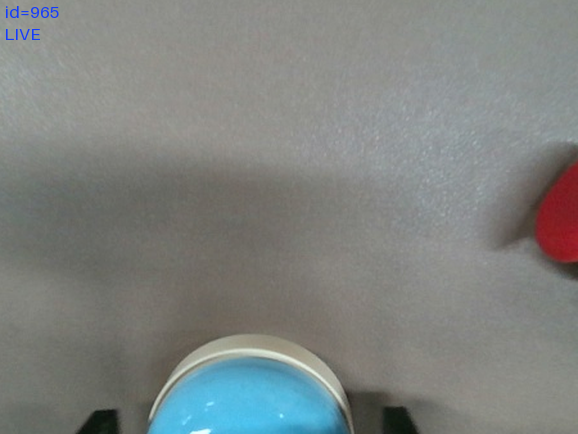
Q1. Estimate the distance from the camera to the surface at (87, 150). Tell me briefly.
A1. 150 mm.

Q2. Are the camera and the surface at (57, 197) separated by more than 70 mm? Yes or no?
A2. Yes.

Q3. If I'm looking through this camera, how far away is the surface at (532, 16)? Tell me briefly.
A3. About 146 mm.

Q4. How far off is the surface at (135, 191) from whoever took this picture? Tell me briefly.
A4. Estimated at 151 mm.

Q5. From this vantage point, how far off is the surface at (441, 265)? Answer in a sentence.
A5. Its depth is about 151 mm.

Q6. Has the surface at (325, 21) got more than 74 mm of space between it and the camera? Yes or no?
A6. Yes.

